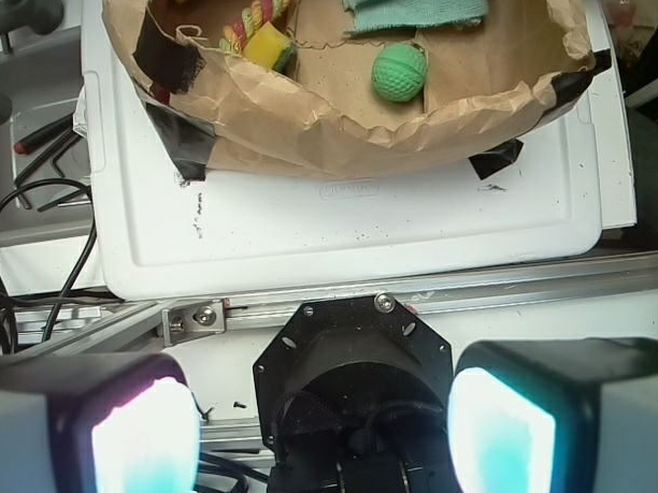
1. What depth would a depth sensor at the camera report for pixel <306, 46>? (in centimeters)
26.4 centimeters
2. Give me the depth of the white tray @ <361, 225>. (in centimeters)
27.6 centimeters
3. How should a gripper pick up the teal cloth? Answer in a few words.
Pinch a fold and lift
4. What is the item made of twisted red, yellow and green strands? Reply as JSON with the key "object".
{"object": "rope"}
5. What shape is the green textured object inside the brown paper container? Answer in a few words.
Round, like a sphere
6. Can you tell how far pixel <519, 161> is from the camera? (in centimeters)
27.7 centimeters
